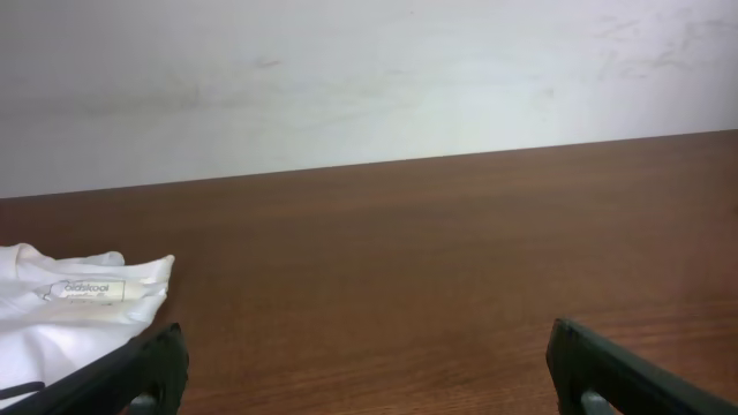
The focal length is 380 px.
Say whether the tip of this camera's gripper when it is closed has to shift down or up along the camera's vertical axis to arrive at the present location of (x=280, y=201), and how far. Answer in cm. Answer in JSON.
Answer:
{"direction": "up", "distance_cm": 4.4}

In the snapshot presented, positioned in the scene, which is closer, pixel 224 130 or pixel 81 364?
pixel 81 364

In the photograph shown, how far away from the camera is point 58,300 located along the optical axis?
0.31 meters

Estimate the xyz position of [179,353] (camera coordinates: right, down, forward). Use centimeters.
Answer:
(-4.8, 3.6, 9.3)

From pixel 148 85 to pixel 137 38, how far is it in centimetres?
6.1

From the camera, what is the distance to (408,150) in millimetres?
632

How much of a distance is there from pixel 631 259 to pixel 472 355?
0.736 feet

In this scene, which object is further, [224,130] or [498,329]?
[224,130]

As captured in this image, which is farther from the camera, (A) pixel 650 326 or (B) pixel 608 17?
(B) pixel 608 17

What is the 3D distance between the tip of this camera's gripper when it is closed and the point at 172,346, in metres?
0.05

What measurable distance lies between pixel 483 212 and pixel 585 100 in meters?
0.34

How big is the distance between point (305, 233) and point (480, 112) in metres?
0.36

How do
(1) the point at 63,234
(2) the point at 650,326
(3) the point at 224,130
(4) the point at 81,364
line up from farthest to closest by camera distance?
(3) the point at 224,130
(1) the point at 63,234
(2) the point at 650,326
(4) the point at 81,364

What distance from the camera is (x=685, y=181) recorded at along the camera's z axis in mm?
537

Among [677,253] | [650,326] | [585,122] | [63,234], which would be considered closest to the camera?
[650,326]

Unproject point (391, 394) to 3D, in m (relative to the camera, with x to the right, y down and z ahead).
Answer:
(0.014, 0.134, 0.267)

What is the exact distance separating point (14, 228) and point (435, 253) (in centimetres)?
54.5

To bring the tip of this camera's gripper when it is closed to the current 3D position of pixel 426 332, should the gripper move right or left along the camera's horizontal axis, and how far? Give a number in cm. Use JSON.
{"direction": "right", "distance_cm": 4.7}

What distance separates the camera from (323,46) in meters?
0.54

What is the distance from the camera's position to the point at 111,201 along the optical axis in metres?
0.55

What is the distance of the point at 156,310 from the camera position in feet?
1.10

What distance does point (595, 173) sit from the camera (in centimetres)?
57.0

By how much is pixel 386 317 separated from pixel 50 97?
552 mm

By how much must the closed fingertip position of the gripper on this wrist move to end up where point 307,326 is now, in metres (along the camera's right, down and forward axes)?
(-0.055, 0.069, 0.231)

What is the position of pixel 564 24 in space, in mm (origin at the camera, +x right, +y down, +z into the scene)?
(300, -285, 576)

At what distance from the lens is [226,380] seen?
28.1 centimetres

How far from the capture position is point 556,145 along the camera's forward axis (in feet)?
2.21
